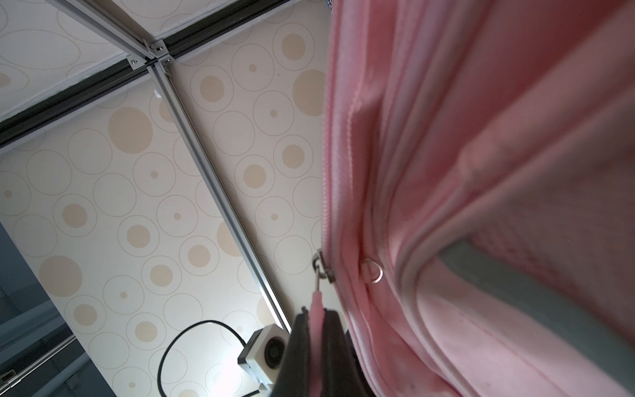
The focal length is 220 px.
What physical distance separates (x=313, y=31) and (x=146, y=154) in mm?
502

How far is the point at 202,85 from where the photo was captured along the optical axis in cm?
54.2

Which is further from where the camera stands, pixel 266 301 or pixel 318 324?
pixel 266 301

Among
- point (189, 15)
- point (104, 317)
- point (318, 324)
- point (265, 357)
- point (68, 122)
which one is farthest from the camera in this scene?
point (104, 317)

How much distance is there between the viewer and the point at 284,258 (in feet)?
2.003

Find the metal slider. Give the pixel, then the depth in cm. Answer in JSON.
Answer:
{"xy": [321, 265], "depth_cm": 8.6}

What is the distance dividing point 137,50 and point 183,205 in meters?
0.329

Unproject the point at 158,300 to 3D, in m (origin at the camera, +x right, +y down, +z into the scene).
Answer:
(-0.426, 0.262, 0.601)

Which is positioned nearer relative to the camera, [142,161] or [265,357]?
[265,357]

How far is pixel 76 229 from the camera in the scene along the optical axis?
568 mm

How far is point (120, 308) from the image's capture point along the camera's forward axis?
597 millimetres

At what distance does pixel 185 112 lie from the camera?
0.533 metres

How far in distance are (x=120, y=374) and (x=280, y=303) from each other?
0.481 m

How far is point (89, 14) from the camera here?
35.6 cm

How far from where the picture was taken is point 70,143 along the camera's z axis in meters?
0.543

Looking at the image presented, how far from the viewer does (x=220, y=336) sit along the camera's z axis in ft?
2.043

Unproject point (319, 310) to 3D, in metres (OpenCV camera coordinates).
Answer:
(0.002, 0.041, 0.087)

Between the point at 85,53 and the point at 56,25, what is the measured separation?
0.075 meters
